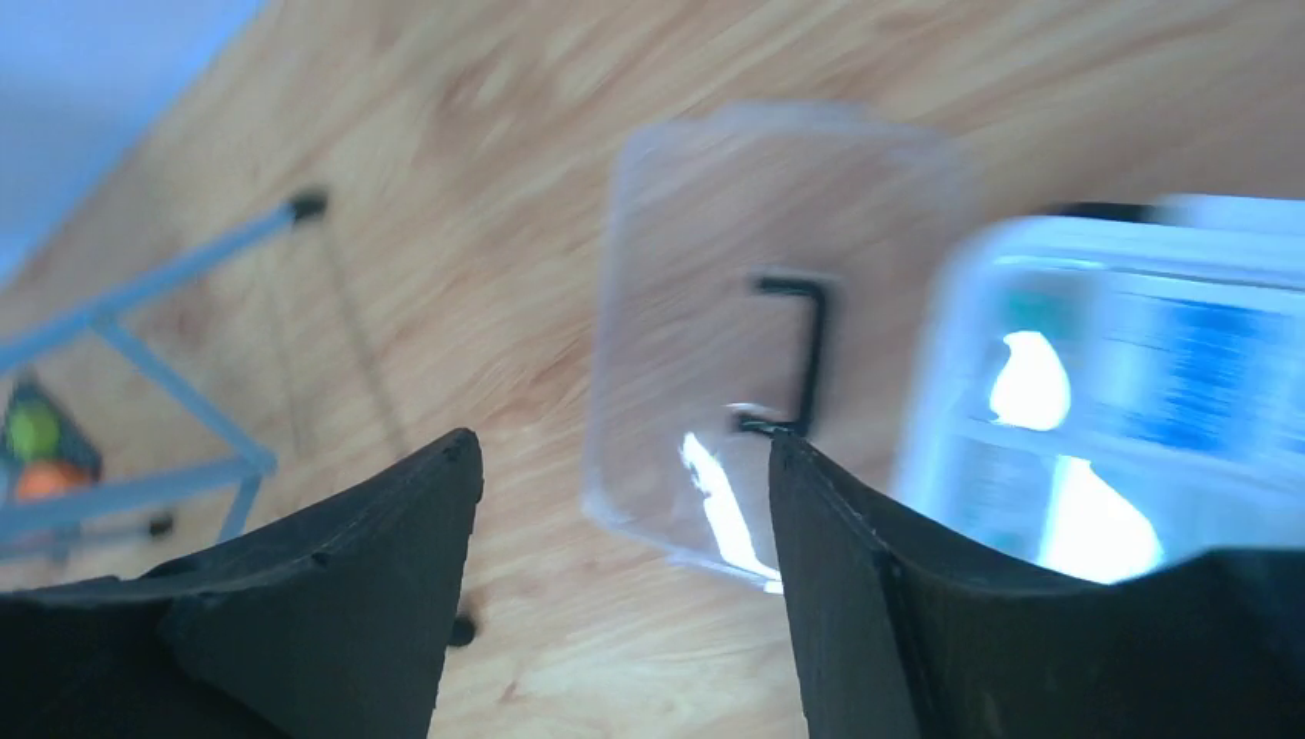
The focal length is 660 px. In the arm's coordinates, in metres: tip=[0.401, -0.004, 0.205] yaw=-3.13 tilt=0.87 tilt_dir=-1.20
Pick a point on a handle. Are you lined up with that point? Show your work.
Handle: pixel (808, 288)
Where the gripper would land if it went straight down: (791, 371)
Error right in the image ≈ 0.011 m
Error up in the image ≈ 0.040 m
Image right, in the arm's axes = (cos(yaw), sin(yaw)) = (cos(-3.13), sin(-3.13)) = (-1.000, -0.012)
Image up, in the arm's axes = (-sin(yaw), cos(yaw)) = (0.012, -1.000)
Move = error right × image right + error up × image up = 0.011 × (-1.000, -0.012) + 0.040 × (0.012, -1.000) = (-0.011, -0.040) m
Goal = tip + move = (0.401, -0.004) + (-0.011, -0.040) = (0.390, -0.044) m
Distance to move = √((-0.011)² + (-0.040)²) = 0.041 m
Lined up (within 0.02 m)? 0.041 ≥ 0.02, so no
